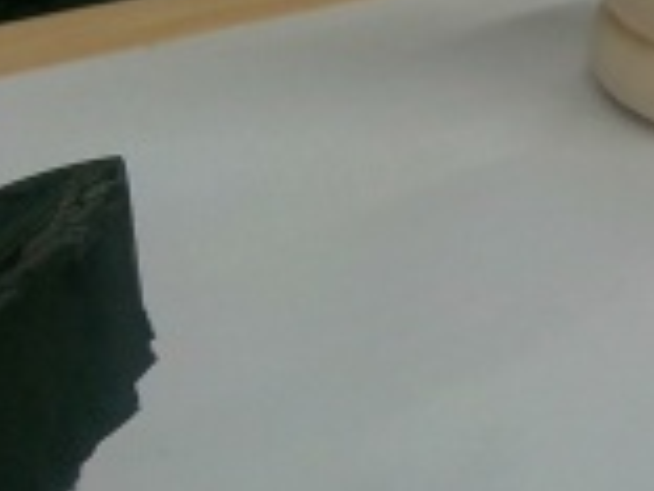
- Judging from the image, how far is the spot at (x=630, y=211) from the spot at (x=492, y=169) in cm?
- ~5.1 cm
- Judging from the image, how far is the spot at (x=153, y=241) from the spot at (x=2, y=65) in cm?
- ~18.3 cm
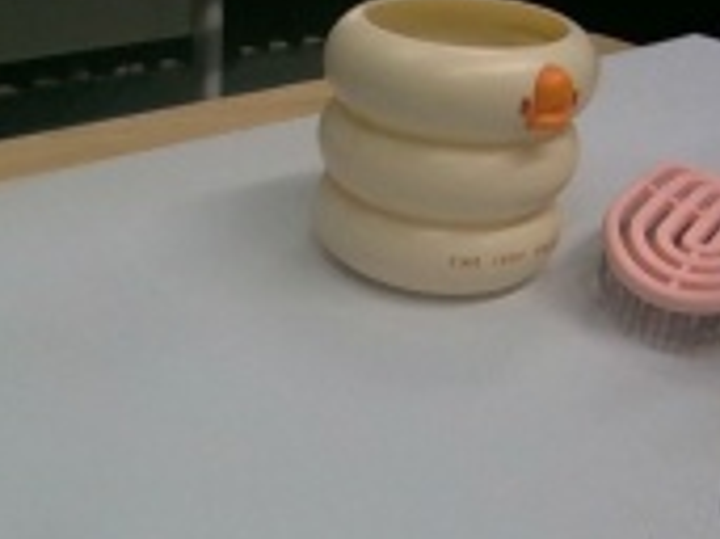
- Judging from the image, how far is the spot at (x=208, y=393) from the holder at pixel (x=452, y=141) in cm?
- ~12.7 cm
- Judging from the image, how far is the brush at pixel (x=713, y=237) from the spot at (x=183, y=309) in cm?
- ~20.7 cm
